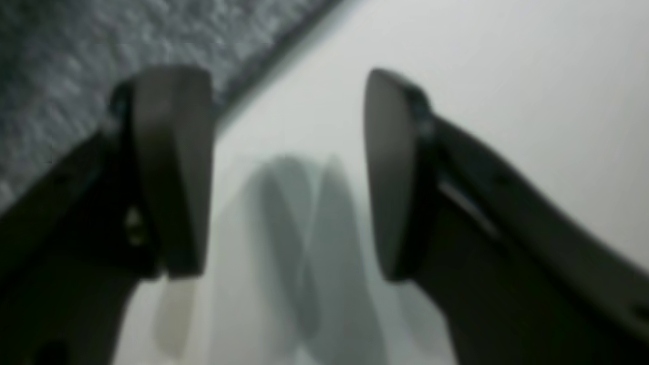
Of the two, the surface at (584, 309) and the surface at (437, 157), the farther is the surface at (437, 157).
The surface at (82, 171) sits 3.2 inches from the camera.
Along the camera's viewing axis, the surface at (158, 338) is 5.0 inches out.
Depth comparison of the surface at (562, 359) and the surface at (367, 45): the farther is the surface at (367, 45).
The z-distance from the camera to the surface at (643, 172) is 5.3 inches.
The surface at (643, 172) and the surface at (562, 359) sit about 3.6 inches from each other.
